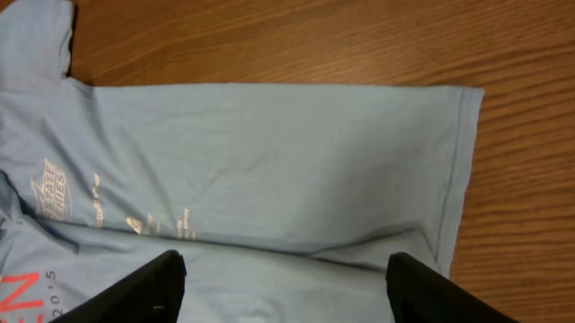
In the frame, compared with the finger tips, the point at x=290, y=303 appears lower.
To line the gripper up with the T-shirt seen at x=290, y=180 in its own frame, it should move 4 millimetres right and 66 millimetres down.
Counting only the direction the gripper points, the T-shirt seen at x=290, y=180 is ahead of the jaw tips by 181 millimetres.
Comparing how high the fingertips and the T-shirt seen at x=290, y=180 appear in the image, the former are lower.
